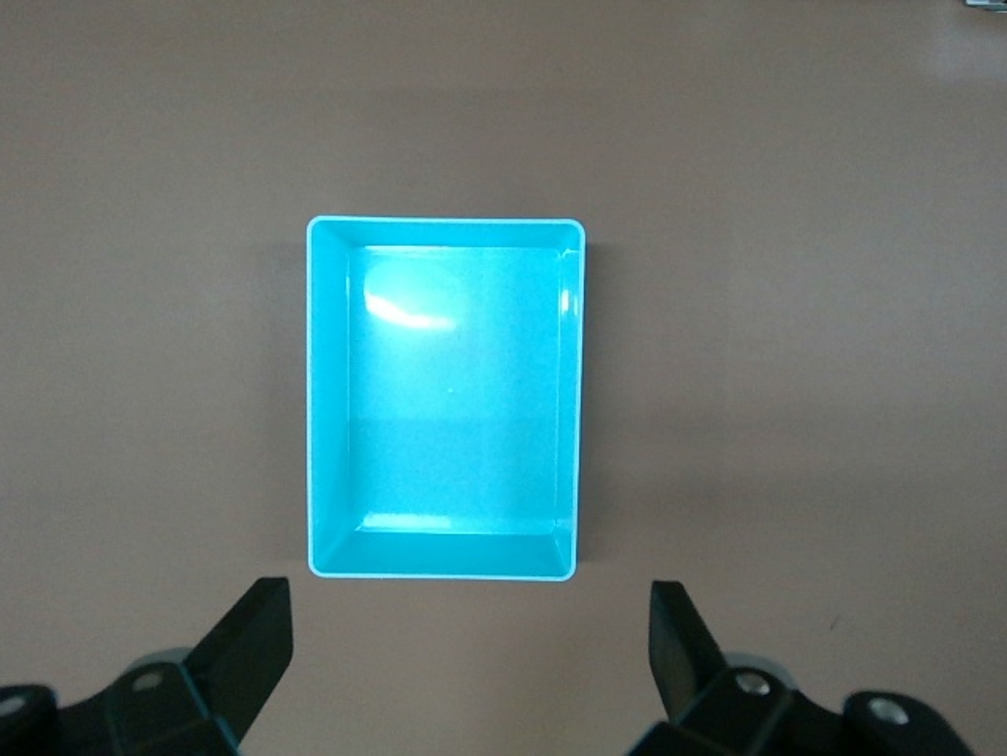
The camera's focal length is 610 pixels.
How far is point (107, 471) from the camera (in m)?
0.639
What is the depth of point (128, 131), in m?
0.615
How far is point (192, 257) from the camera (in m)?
0.624
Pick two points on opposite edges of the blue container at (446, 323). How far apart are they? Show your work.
True size ≈ 32.4 cm
Opposite edges: (440, 576), (446, 219)
Size in pixels = √((446 − 440)² + (576 − 219)²) = 357 px
